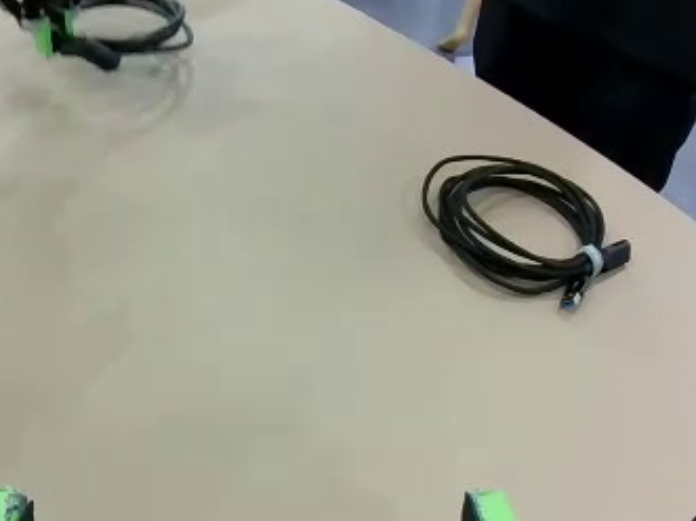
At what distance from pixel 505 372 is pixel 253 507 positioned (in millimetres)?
181

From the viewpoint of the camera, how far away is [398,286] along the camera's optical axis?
509mm

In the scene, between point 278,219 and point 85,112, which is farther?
point 85,112

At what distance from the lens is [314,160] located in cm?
60.9

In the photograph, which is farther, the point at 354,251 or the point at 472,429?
the point at 354,251

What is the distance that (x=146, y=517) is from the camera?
14.17 inches

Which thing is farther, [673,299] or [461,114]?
[461,114]

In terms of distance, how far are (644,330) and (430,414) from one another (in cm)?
18.2

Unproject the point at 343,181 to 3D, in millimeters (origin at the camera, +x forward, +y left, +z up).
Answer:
(594, 3, 62)

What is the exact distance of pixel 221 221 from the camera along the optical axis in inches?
21.33

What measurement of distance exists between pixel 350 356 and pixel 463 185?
0.615 feet

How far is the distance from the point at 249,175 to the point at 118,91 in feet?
0.589

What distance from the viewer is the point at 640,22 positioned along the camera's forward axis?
782mm

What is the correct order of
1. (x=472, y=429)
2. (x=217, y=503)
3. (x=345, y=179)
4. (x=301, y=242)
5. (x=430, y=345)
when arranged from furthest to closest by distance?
(x=345, y=179) → (x=301, y=242) → (x=430, y=345) → (x=472, y=429) → (x=217, y=503)

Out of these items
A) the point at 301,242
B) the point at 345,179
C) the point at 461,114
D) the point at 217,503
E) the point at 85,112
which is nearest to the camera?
the point at 217,503

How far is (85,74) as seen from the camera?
2.252 ft

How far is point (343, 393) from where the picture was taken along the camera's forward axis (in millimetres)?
437

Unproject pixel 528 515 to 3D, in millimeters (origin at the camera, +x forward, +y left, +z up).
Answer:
(388, -101, -135)

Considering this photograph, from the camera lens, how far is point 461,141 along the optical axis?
65.7cm

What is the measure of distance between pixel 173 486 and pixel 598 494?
0.777ft

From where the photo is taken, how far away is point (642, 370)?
1.569 feet

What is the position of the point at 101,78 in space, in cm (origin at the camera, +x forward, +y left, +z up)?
(68.5, 23.0, 17.7)

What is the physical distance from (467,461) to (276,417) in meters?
0.111
